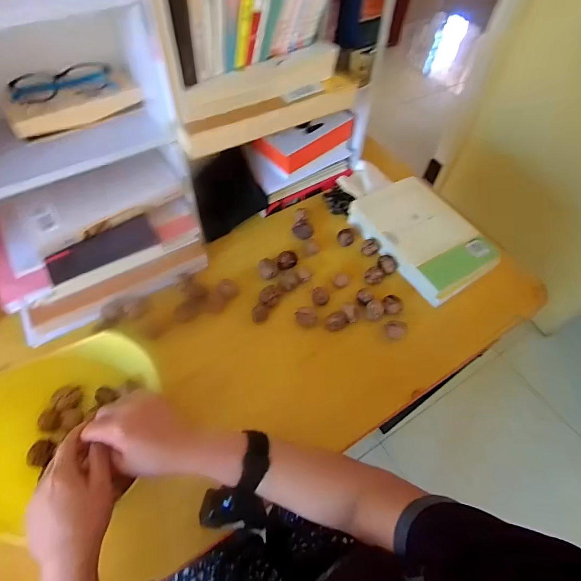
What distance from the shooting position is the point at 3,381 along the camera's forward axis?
451 mm

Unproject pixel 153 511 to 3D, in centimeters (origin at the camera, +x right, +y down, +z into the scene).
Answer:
(-16.6, 26.6, 43.3)

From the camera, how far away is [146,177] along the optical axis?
0.55 m

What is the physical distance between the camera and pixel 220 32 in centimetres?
44.1

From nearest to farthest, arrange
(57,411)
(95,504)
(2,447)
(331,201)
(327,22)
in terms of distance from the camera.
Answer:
(95,504) → (2,447) → (57,411) → (327,22) → (331,201)

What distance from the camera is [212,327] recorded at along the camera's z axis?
0.57 metres

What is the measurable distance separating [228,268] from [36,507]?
1.311 feet

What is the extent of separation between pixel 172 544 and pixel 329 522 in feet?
0.65

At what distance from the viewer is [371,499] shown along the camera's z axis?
369 mm

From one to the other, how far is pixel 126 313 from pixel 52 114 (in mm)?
292

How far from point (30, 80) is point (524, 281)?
0.83 metres

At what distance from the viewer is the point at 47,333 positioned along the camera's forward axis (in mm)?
539

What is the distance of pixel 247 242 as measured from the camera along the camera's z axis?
66.5 cm

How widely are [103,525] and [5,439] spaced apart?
193 millimetres

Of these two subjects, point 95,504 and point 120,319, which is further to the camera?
point 120,319

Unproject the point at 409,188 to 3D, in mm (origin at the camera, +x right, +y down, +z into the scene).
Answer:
(236, -203, 712)

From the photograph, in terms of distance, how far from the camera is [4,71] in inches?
17.79

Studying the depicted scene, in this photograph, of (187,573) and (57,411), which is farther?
(187,573)

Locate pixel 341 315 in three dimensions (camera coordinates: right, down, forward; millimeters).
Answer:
(81, 39, 570)

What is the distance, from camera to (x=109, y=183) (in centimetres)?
53.1

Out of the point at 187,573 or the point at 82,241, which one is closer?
the point at 82,241

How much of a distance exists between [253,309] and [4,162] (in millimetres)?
388

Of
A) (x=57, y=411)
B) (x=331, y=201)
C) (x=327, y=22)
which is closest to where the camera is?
(x=57, y=411)
